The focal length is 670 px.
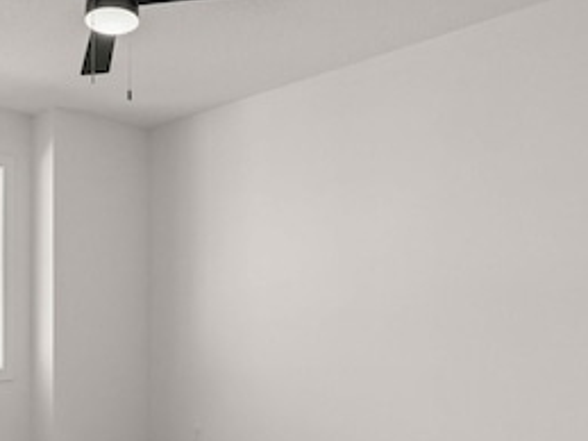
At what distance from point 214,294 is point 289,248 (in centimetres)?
68

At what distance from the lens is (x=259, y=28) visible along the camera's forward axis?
134 inches

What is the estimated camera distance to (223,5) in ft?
10.3

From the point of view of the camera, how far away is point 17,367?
421 centimetres

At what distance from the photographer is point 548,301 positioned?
10.7 feet

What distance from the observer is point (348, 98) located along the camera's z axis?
13.1 feet

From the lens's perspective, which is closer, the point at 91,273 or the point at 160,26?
the point at 160,26

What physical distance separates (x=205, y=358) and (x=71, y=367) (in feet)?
3.03

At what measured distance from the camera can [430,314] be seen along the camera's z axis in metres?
3.58

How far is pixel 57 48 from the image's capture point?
11.2 feet

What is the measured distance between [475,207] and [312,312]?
1.07 meters

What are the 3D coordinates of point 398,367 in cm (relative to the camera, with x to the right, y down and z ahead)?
(52, 78, 365)

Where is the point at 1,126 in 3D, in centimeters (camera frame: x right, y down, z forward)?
(-196, -65, 428)

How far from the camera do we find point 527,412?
325cm

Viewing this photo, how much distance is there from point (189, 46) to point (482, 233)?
171 centimetres

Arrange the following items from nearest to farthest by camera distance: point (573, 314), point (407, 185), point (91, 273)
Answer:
point (573, 314), point (407, 185), point (91, 273)

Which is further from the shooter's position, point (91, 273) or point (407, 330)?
point (91, 273)

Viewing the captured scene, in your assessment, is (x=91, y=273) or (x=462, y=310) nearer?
(x=462, y=310)

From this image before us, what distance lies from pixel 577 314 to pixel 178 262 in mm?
2545

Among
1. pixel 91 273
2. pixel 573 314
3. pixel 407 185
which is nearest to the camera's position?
pixel 573 314

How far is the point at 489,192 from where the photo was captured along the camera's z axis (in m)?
3.47

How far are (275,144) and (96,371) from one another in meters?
1.96

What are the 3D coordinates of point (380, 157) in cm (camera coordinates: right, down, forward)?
(42, -32, 385)
